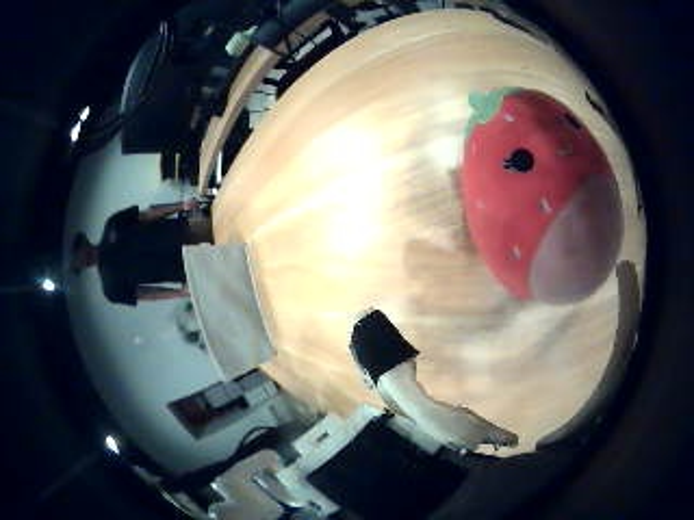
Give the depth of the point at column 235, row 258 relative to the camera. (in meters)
0.35 meters.

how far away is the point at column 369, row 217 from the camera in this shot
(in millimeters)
171 millimeters.

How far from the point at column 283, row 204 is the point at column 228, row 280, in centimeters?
23 centimeters.

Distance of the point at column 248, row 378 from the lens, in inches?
81 inches.

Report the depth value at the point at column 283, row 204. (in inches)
10 inches.

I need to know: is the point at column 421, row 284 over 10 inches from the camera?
No.

